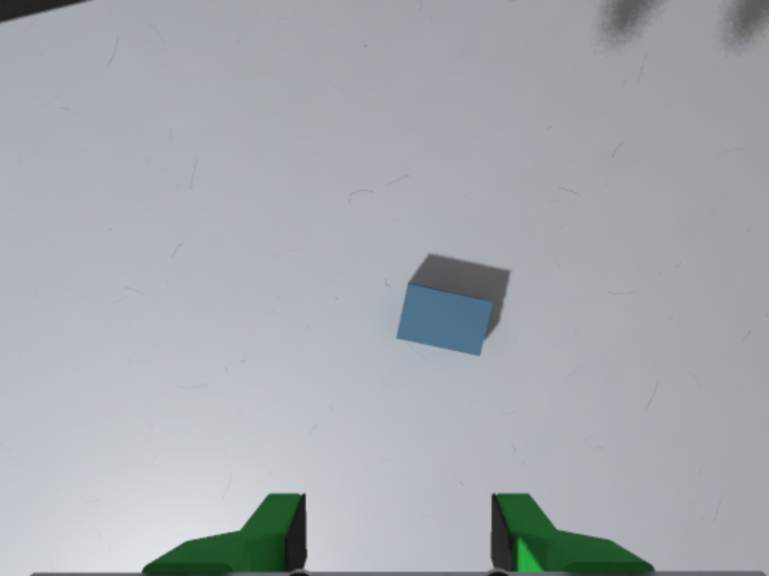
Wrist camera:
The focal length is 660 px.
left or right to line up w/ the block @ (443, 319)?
Confirmed: right.
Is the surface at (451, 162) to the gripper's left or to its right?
Should be right.
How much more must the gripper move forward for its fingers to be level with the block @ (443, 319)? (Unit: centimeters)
Roughly 20.5 cm.
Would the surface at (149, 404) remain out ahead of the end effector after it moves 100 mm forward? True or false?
True.
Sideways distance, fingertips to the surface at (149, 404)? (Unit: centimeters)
Looks like 14.9 cm to the left.
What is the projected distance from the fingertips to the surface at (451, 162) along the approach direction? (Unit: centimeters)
Around 22.9 cm forward.
